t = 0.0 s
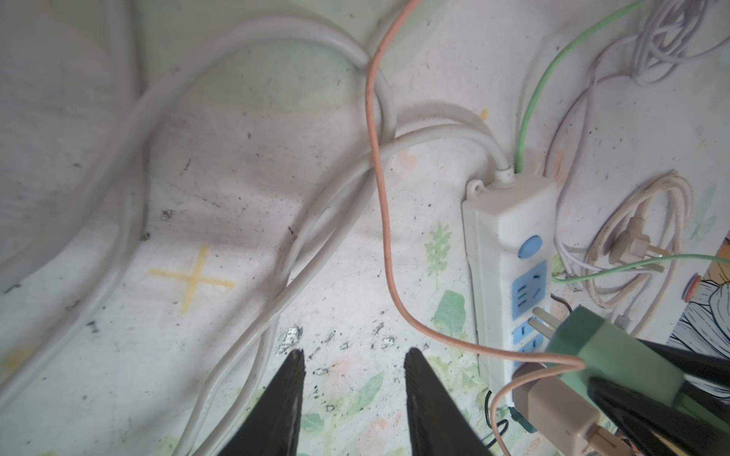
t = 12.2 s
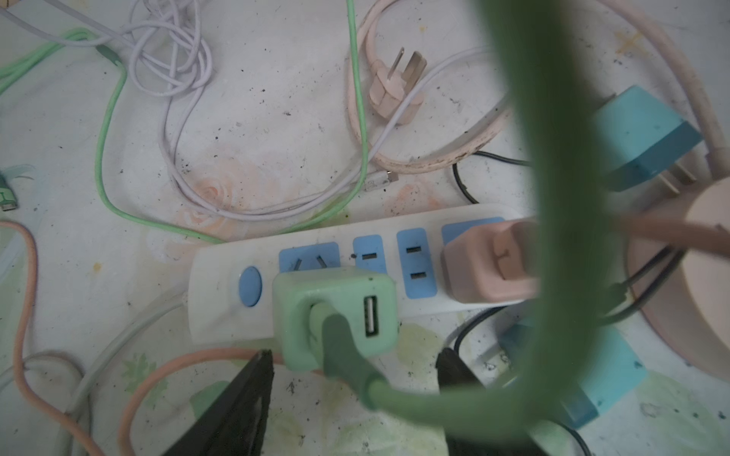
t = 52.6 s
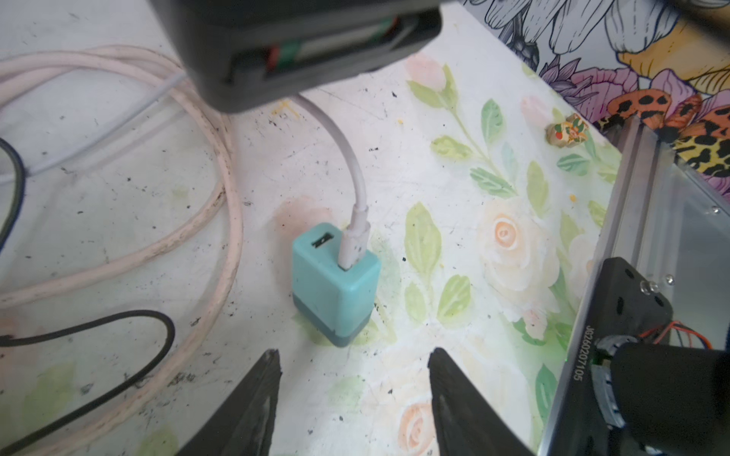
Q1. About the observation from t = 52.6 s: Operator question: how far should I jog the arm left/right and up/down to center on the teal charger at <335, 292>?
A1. 0.8 cm to the left / 0.7 cm up

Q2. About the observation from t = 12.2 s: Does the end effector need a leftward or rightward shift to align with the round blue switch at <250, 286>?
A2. left

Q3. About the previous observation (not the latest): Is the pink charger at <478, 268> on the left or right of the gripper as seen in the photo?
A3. right

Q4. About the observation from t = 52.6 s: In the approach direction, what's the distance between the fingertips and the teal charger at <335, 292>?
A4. roughly 3.0 cm

